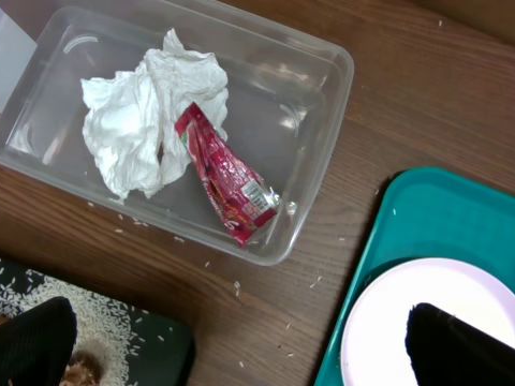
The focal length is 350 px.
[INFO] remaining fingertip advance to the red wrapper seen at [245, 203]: 23.4 centimetres
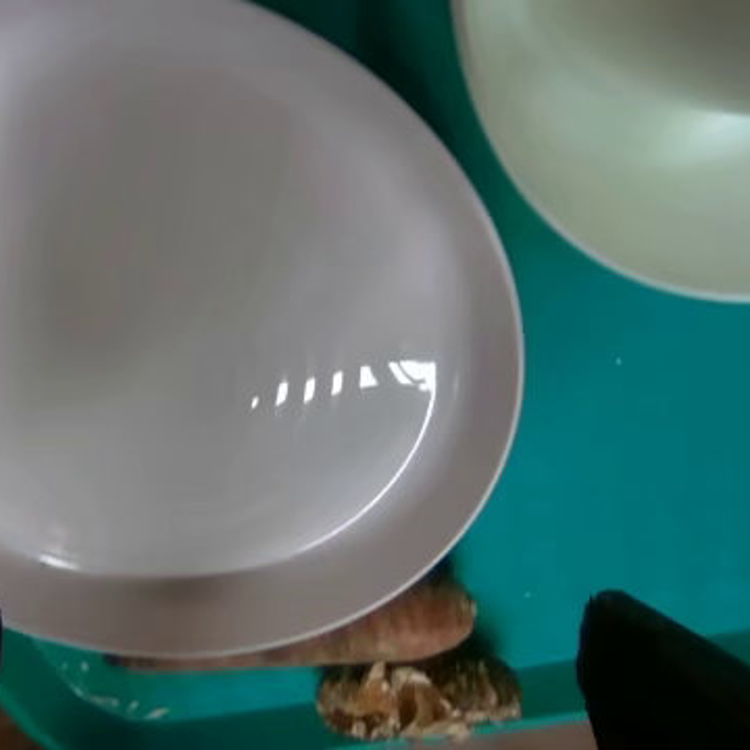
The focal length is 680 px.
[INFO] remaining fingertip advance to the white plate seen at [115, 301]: 8.3 centimetres
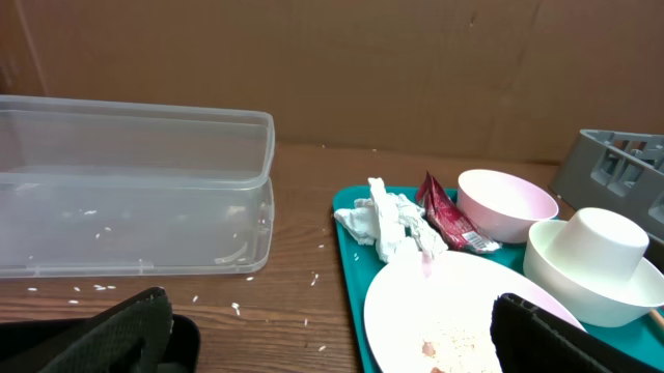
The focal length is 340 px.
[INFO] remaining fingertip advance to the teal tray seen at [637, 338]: 14.5 centimetres
